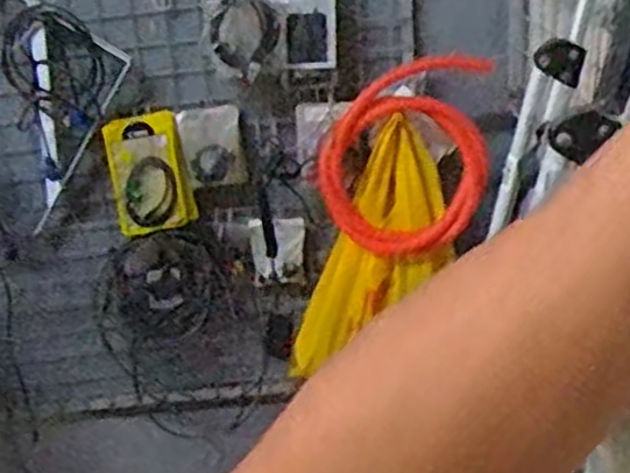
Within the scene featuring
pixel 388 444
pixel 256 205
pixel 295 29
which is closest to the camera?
pixel 388 444

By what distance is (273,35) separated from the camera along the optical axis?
51.39 inches

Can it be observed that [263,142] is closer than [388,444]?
No

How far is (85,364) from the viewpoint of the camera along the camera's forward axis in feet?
5.158

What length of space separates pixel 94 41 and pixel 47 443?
0.802 m

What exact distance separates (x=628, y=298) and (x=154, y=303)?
4.296 feet

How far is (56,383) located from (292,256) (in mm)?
506

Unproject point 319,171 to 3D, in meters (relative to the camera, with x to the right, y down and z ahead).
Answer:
(0.007, -0.107, 1.415)

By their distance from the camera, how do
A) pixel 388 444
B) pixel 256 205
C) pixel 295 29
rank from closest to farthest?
pixel 388 444 < pixel 295 29 < pixel 256 205

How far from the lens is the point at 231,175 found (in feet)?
4.796

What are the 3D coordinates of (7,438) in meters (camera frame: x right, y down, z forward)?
(-0.586, 0.386, 1.599)

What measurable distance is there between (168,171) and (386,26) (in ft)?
1.427

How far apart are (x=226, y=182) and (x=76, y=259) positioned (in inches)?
11.63

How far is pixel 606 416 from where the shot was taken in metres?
0.314

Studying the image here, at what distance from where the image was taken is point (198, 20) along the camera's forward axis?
129.1 cm

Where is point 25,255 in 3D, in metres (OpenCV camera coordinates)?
(-0.493, 0.033, 1.424)

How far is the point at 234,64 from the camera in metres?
1.335

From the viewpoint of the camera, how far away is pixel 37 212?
1386 mm

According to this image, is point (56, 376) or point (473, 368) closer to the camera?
point (473, 368)

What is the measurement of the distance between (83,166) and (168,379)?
472 mm

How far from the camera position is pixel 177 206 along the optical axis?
1462mm

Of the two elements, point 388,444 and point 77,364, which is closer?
point 388,444

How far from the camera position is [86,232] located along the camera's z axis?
1441 millimetres
